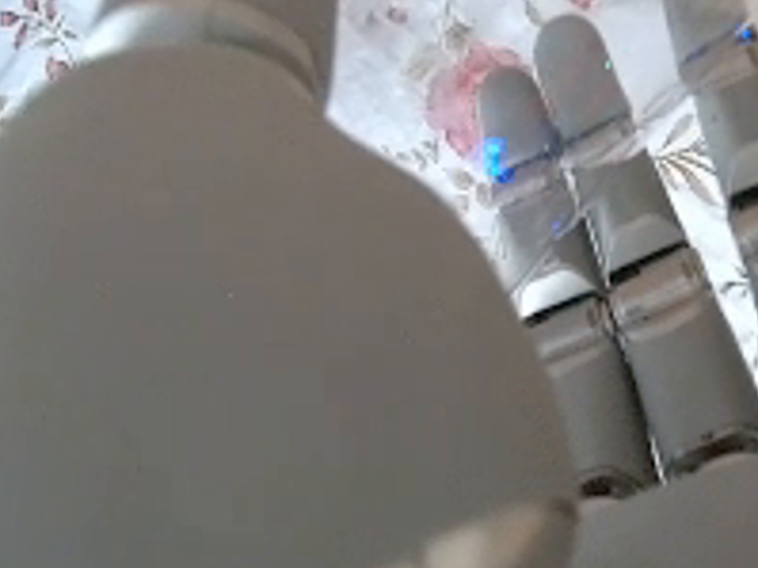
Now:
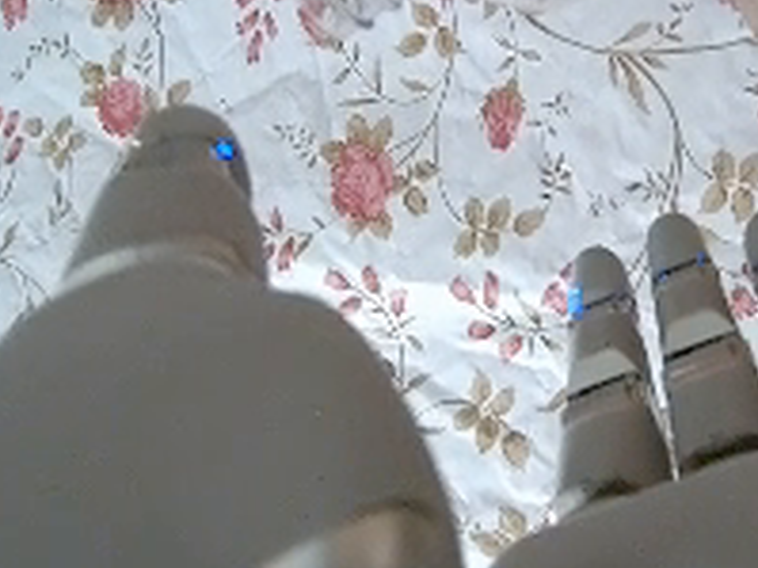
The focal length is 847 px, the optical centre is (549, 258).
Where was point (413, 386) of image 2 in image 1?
hidden
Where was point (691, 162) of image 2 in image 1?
out of view
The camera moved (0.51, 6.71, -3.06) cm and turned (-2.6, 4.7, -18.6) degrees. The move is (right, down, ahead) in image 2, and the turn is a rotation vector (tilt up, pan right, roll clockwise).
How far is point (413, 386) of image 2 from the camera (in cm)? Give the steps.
Same point in image 1: hidden, so can't triangulate
Depth: about 62.7 cm
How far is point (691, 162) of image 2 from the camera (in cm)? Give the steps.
Same point in image 1: out of view, so can't triangulate
Depth: about 57.8 cm
